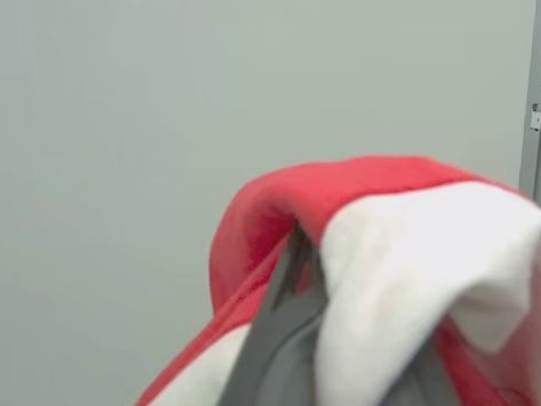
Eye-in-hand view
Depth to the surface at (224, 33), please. 56.8 cm, roughly.
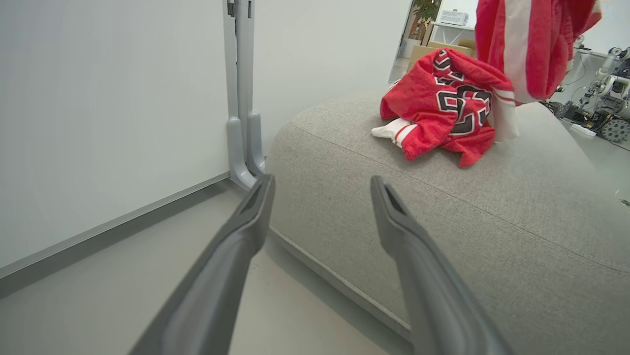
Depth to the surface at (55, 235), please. 40.7 cm, roughly.
